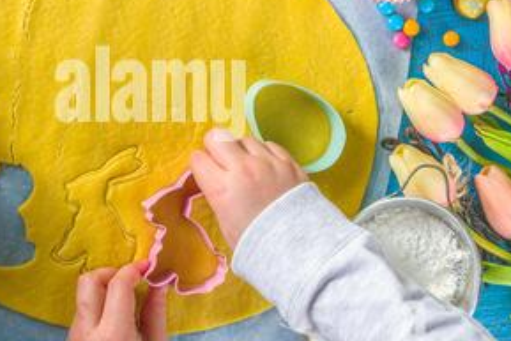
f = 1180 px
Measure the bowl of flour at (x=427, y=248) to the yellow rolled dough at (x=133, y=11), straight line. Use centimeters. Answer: Best guess: 22.2 cm.
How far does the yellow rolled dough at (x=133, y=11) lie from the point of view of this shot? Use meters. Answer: Maybe 0.706 m.
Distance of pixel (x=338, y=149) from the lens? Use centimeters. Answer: The depth is 69.9 cm.
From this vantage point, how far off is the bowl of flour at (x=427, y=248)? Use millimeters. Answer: 689 mm or so.
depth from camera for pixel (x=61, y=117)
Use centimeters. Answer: It's about 69.7 cm away.
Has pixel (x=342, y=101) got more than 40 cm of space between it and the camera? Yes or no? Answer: Yes.
